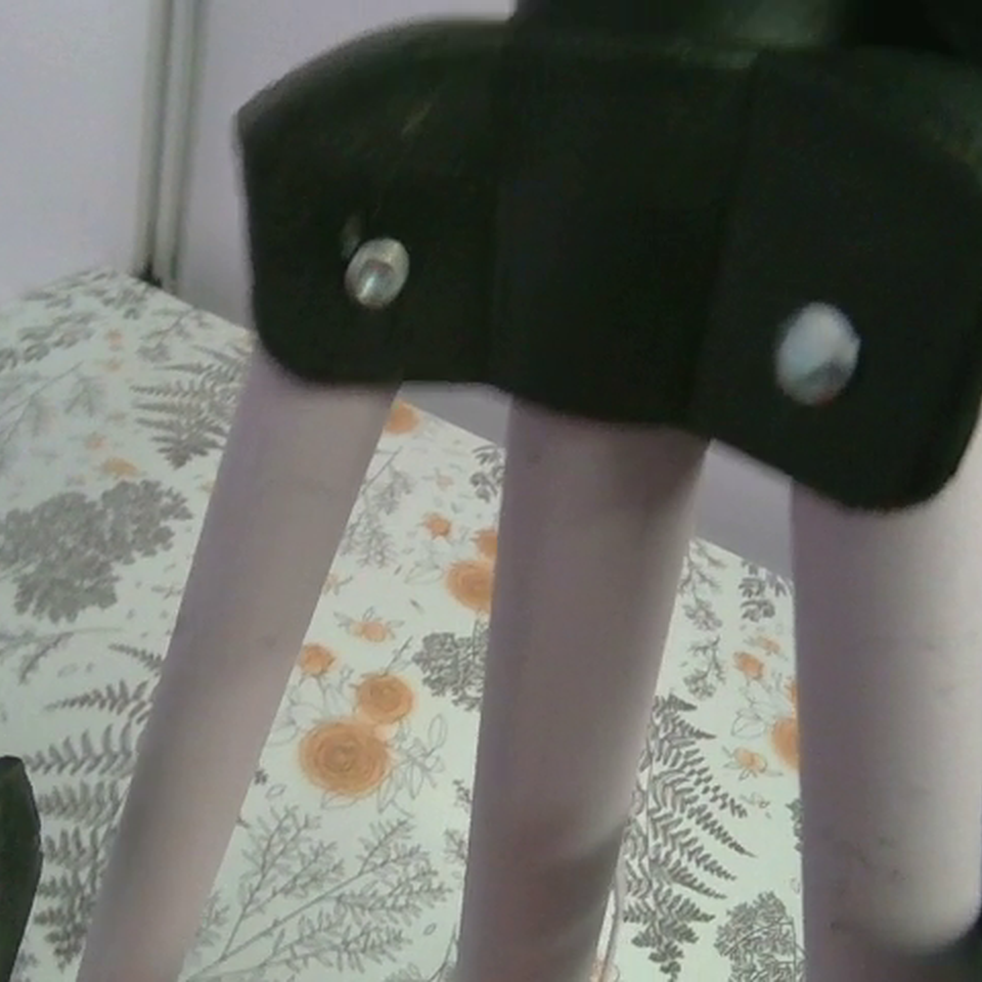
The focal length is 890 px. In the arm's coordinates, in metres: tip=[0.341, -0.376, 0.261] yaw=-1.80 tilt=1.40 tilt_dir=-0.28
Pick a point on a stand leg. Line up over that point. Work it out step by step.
Stand leg: at (301, 444)
Going straight down, the gripper lands at: (452, 808)
Gap right in the image ≈ -0.022 m
Gap up in the image ≈ 0.008 m
Image right, in the arm's axes = (cos(yaw), sin(yaw)) = (cos(-1.80), sin(-1.80)) = (-0.227, -0.974)
Image up, in the arm's axes = (-sin(yaw), cos(yaw)) = (0.974, -0.227)
Move = gap right · image right + gap up · image up = -0.022 · (-0.227, -0.974) + 0.008 · (0.974, -0.227) = (0.013, 0.020) m
Goal = tip + move = (0.341, -0.376) + (0.013, 0.020) = (0.354, -0.356) m
Length of the move = √(0.013² + 0.020²) = 0.024 m
Lined up before moving (within 0.02 m)? 0.024 ≥ 0.02, so no
